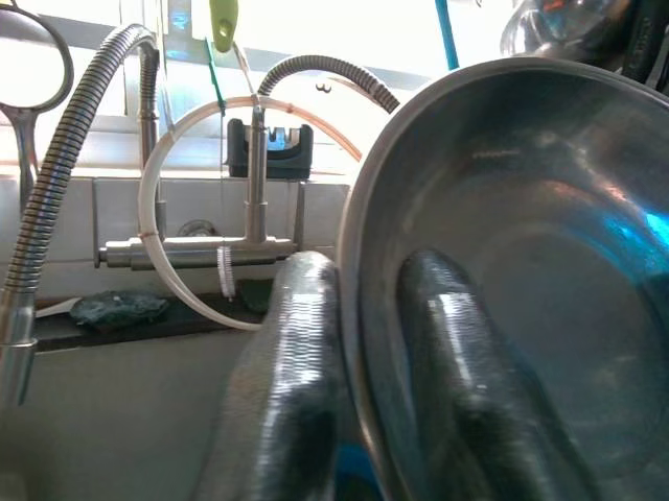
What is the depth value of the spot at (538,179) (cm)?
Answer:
17.2
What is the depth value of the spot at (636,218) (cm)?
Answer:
17.4
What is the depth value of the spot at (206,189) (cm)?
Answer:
42.8
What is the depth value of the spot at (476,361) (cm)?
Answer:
6.1
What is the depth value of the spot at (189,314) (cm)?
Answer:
39.9
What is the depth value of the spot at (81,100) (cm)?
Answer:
22.6
